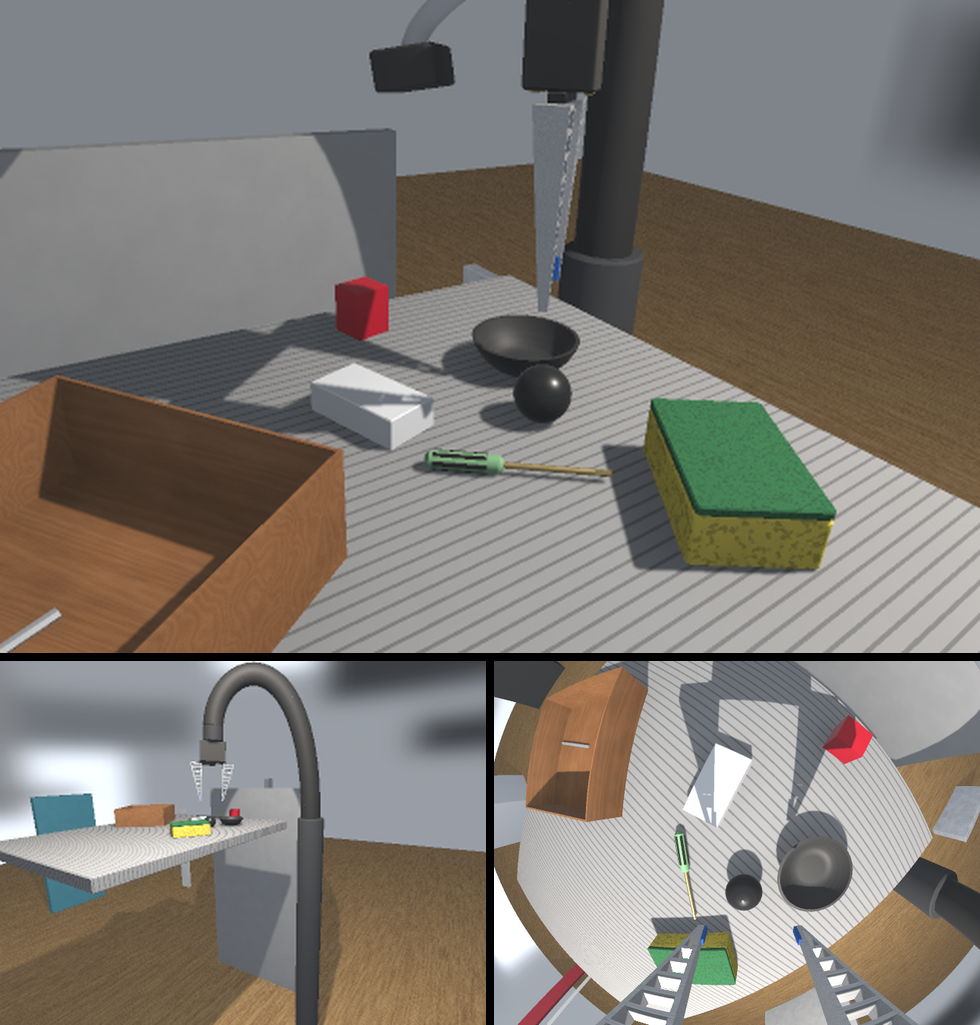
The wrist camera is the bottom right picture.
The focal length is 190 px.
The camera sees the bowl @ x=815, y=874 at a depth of 208mm.
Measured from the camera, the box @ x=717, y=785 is 181mm away.
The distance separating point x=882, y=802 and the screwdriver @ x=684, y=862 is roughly 249mm.
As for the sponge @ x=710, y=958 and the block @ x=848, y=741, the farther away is the sponge.
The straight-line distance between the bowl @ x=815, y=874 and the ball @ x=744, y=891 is 87mm.
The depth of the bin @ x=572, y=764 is 208mm.
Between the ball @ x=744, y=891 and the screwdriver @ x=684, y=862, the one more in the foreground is the ball.
